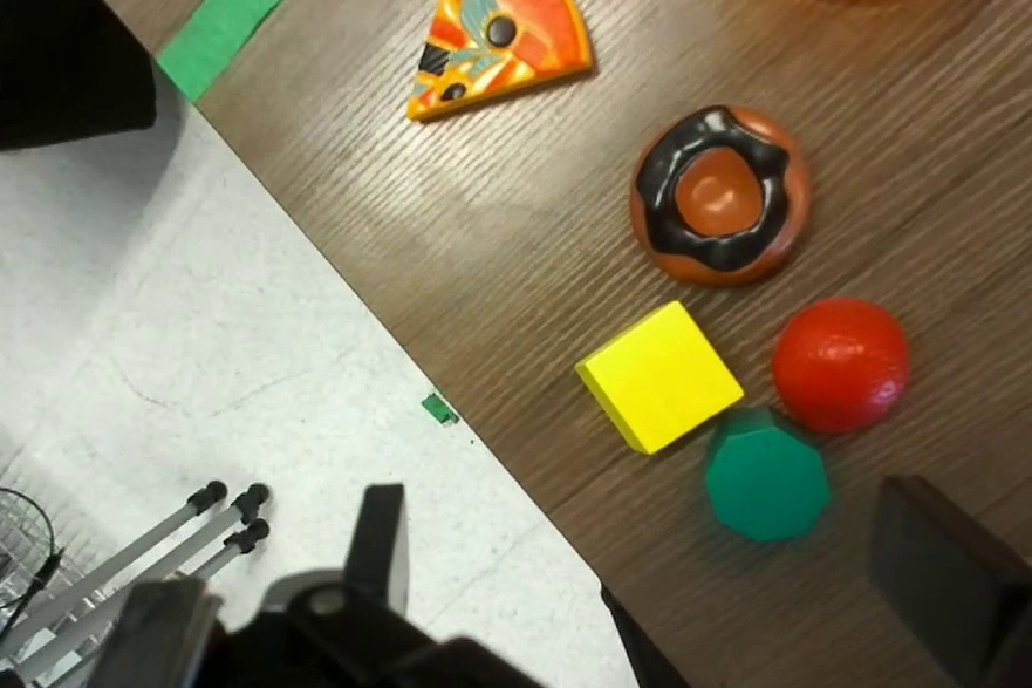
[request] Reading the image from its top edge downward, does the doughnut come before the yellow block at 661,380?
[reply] Yes.
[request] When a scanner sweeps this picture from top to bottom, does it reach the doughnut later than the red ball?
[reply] No.
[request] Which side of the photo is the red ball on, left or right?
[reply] Right.
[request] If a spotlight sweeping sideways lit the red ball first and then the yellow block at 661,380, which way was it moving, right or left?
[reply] Left.
